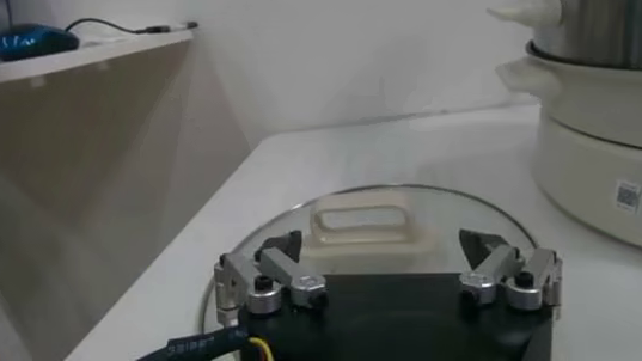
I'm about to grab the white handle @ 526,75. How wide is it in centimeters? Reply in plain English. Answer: The real width of the white handle @ 526,75 is roughly 2.9 cm.
